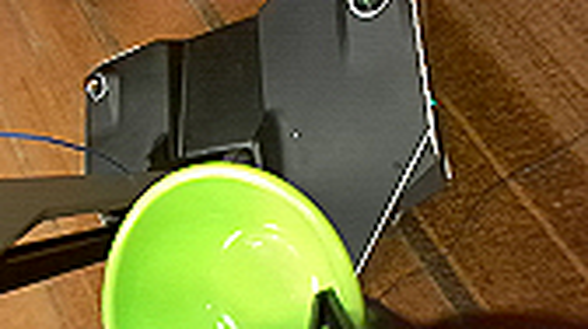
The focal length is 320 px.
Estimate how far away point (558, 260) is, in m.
0.606
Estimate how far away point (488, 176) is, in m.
0.641
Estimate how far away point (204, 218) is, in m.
0.160
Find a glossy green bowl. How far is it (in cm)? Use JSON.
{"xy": [229, 253], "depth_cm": 16.4}
